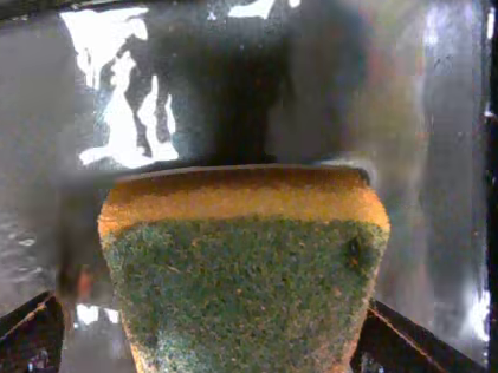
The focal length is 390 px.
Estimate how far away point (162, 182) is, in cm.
7.4
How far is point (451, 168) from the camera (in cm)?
8.9
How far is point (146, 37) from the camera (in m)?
0.083
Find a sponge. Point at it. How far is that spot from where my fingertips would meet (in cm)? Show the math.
Where the fingertips would meet: pixel (202, 313), depth ≈ 9.5 cm
Sponge: pixel (243, 247), depth ≈ 6.6 cm
Ahead = object depth - fingertip depth = 6.6 - 9.5 = -2.9 cm
Right of the fingertips ≈ 0.7 cm
Down from the fingertips ≈ -2.2 cm
Distance = sqrt(ahead^2 + right^2 + down^2) = sqrt((-2.9)^2 + 0.7^2 + (-2.2)^2) = 3.7 cm
